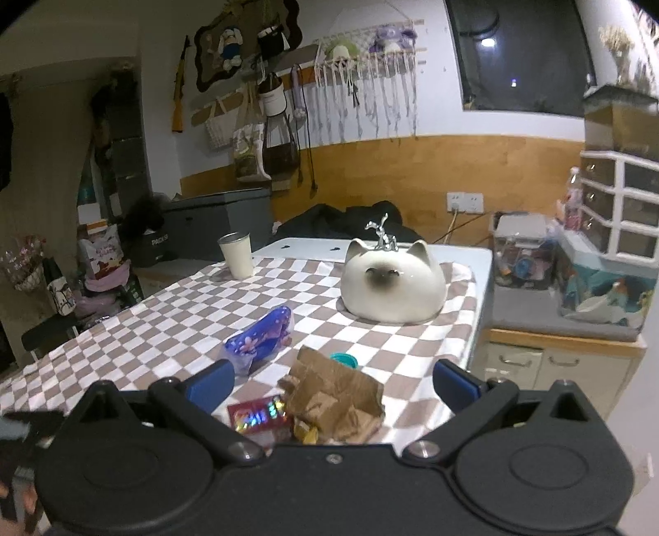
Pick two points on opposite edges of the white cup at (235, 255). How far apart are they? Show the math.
True size ≈ 6.7 cm
Edge pixels: (224, 257), (251, 254)
Size in the image = √((251 − 224)² + (257 − 254)²) = 27 px
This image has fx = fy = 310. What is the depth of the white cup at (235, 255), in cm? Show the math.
Distance = focal length × true size / size in the image = 310 × 6.7 / 27 = 76.9 cm
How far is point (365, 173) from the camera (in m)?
1.465
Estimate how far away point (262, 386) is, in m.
0.367
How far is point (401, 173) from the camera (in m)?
1.379
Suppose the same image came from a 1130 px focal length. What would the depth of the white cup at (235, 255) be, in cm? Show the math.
Distance = focal length × true size / size in the image = 1130 × 6.7 / 27 = 280.4 cm
